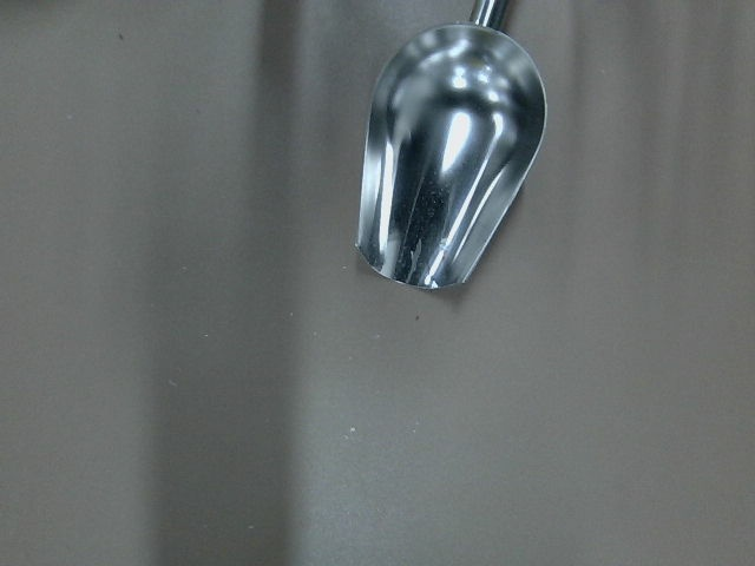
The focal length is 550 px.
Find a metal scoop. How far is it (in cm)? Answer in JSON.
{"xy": [457, 118], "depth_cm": 30.5}
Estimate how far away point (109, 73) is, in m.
0.335
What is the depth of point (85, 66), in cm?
33.4
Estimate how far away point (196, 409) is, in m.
0.337
